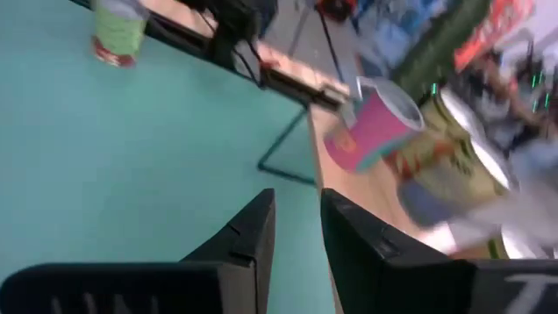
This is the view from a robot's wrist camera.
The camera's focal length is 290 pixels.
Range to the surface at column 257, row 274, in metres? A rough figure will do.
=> Roughly 0.07 metres.
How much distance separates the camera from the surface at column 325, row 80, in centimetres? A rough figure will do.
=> Roughly 77 centimetres.
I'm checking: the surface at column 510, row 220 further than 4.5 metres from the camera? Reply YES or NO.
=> NO.
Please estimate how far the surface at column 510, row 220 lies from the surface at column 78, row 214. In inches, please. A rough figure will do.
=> Roughly 149 inches.
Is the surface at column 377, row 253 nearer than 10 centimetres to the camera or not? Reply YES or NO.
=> YES.
